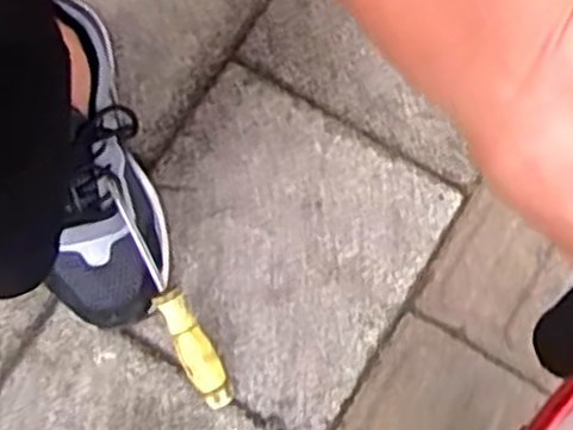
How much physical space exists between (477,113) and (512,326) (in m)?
0.398

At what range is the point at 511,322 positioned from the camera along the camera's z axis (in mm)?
678

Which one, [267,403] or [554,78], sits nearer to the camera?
[554,78]

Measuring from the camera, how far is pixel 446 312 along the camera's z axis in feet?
2.247

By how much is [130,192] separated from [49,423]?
20.0cm

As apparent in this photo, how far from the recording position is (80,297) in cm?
67.2

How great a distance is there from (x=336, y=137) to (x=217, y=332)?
199 millimetres

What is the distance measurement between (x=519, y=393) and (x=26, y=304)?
1.374 ft

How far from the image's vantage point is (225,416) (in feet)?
2.227

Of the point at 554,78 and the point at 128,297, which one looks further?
the point at 128,297

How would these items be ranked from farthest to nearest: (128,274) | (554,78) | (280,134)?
(280,134) → (128,274) → (554,78)

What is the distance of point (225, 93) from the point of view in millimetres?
749

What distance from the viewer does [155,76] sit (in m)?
0.763

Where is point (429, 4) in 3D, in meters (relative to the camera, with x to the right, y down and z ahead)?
(0.056, -0.083, 0.316)

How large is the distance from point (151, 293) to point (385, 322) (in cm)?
19.2

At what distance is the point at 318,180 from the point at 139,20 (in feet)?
0.762

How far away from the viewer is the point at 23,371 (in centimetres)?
70.7

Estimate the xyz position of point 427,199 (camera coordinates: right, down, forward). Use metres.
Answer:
(0.123, -0.014, 0.710)

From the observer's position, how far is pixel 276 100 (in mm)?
744

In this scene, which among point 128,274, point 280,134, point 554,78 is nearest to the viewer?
point 554,78

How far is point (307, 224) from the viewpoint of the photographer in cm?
71.5

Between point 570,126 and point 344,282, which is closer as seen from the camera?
point 570,126

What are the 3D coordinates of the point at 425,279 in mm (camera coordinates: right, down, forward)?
(118, 54, 692)
